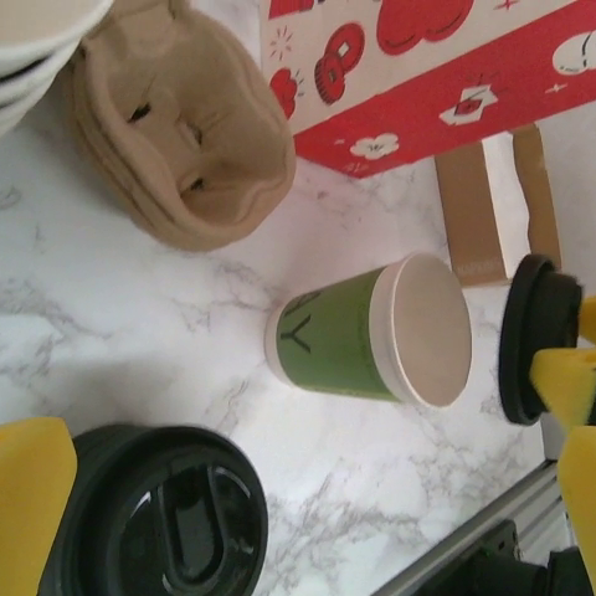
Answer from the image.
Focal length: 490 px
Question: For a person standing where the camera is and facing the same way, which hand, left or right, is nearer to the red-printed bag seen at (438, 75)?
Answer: Right

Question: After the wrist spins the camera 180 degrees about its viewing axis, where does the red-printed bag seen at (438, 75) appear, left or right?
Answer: Left

